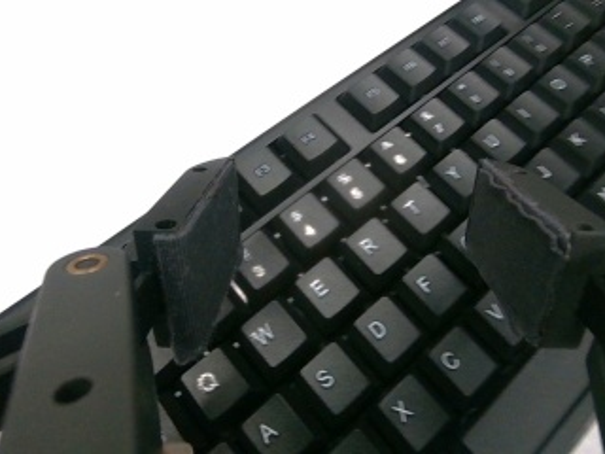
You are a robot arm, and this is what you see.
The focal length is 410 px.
Report the depth value at the spot at column 587, row 139.
Answer:
~131 mm.
How far is the spot at column 413, row 333 from me, looking through this camera?
Answer:
~108 mm.
How far back from the lens is the spot at column 337, row 154?
Answer:
~134 mm.
the camera and the spot at column 420, row 356 less than 70 mm apart?
Answer:
No.
